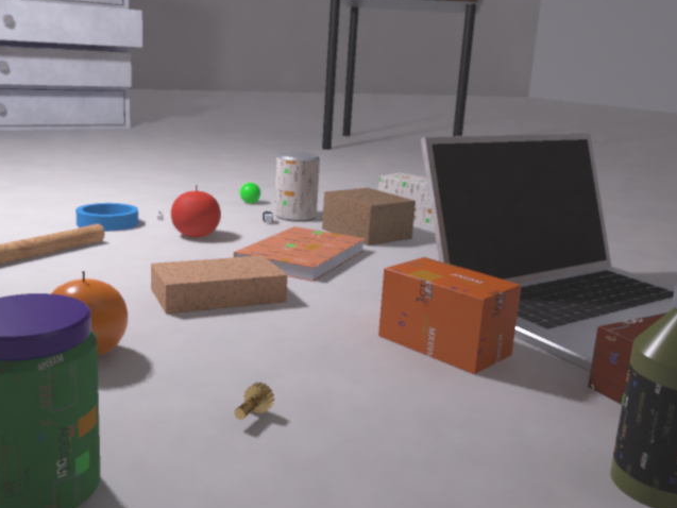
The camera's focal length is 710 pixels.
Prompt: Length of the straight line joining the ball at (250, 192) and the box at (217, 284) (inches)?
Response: 21.3 inches

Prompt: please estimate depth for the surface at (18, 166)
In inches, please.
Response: 60.9 inches

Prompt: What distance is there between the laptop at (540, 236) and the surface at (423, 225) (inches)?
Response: 12.6 inches

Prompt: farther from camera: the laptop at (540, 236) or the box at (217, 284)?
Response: the laptop

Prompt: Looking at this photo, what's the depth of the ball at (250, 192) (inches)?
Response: 51.4 inches

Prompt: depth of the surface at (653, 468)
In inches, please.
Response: 19.1 inches

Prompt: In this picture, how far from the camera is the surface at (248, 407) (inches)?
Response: 21.9 inches

